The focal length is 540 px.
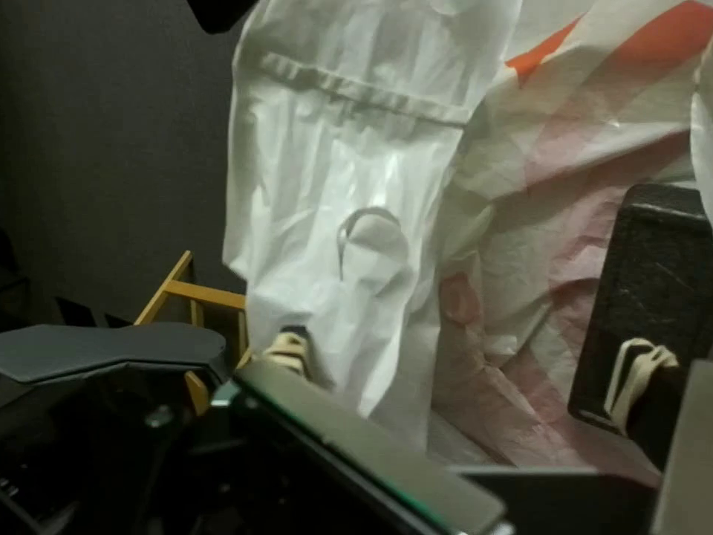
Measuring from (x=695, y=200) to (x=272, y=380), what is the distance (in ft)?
0.62

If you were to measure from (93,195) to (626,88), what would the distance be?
9.414ft

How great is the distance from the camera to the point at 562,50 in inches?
9.31

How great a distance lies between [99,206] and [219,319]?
1.01m

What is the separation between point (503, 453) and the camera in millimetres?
352

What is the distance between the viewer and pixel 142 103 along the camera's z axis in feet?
7.18

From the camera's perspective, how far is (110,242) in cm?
279.5

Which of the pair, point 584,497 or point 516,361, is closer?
point 584,497

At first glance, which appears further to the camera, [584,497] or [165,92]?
[165,92]

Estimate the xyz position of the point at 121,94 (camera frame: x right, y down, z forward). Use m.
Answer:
(-0.972, -0.714, 2.250)

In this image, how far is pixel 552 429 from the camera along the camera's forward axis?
1.070ft

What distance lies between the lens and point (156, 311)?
7.655ft

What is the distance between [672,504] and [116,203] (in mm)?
2825

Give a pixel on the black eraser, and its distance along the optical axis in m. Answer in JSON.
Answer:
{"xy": [662, 287], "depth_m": 0.224}

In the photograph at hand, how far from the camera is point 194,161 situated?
7.025ft

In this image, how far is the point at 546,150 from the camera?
10.22 inches

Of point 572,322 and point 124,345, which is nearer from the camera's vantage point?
point 572,322

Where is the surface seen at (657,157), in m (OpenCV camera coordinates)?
(0.128, -0.047, 0.234)
